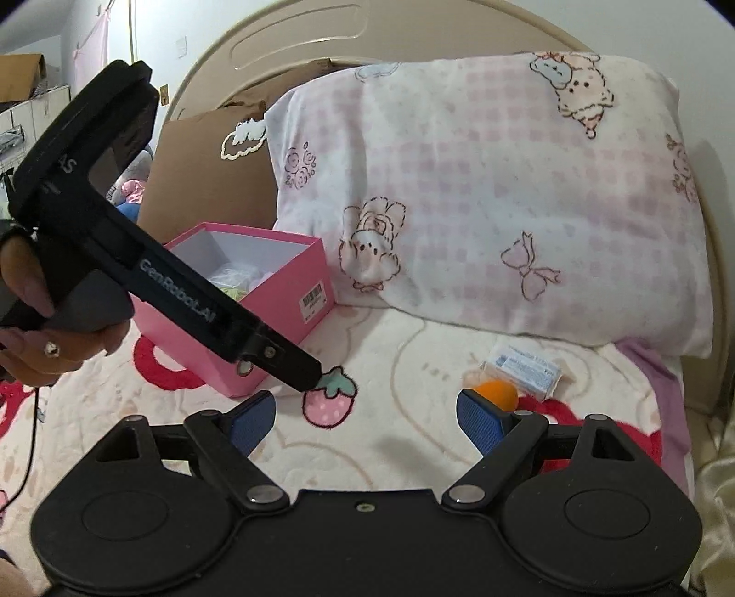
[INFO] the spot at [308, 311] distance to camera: 44.0 centimetres
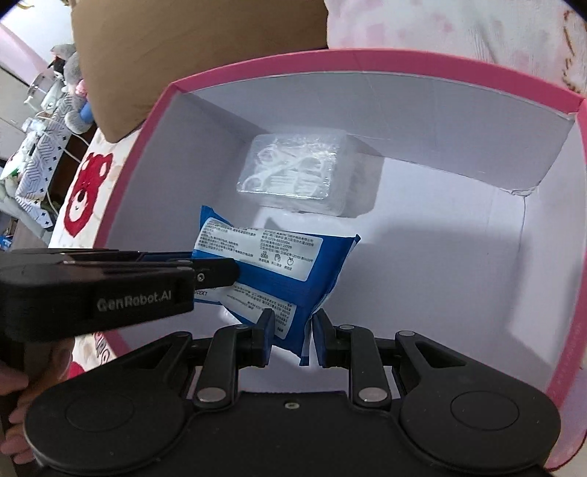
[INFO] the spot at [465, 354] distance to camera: 14.2 centimetres
